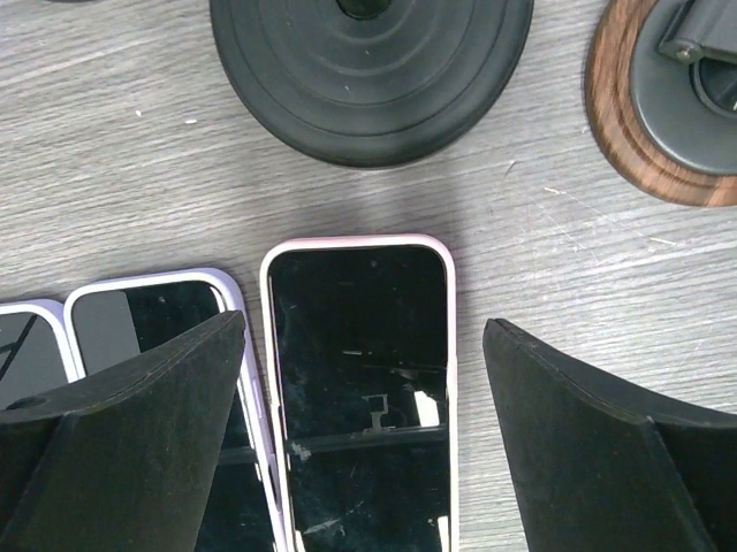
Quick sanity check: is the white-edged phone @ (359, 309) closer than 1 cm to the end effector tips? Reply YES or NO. NO.
